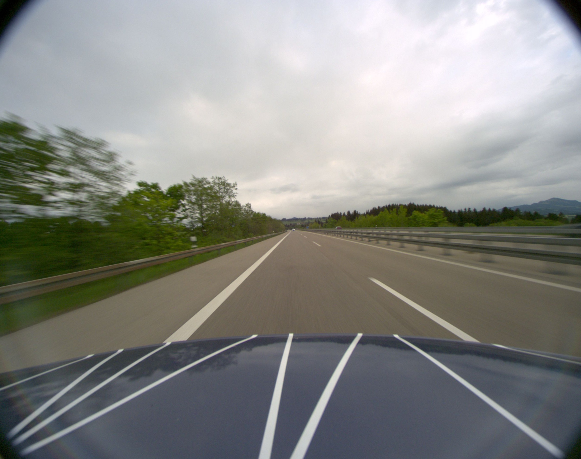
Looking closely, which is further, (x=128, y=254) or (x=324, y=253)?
(x=128, y=254)

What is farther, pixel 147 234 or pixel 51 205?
pixel 147 234

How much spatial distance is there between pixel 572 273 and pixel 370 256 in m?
6.34

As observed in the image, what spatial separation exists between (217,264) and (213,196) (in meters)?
17.5

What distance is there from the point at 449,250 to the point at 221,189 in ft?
111

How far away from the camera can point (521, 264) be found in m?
7.30

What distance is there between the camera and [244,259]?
39.0 feet

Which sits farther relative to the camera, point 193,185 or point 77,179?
point 193,185

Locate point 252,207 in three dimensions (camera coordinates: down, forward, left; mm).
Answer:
(-6380, 53251, 10311)

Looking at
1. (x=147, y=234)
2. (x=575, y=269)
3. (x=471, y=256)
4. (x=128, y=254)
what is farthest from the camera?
(x=147, y=234)

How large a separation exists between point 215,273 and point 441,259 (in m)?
10.0

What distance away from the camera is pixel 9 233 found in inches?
430

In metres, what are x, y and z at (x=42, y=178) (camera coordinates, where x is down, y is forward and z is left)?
(-2.57, 9.96, 12.15)

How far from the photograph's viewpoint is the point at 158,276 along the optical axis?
830cm

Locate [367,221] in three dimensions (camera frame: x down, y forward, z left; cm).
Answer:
(-395, 7679, -2850)

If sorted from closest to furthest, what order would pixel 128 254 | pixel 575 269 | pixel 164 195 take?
1. pixel 575 269
2. pixel 128 254
3. pixel 164 195

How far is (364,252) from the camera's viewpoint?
41.8ft

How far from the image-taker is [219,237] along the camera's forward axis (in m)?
28.5

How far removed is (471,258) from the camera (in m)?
8.95

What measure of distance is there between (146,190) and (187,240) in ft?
23.7

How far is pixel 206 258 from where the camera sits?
1278 cm

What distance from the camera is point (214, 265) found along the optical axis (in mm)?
10380

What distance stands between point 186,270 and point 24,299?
548 centimetres
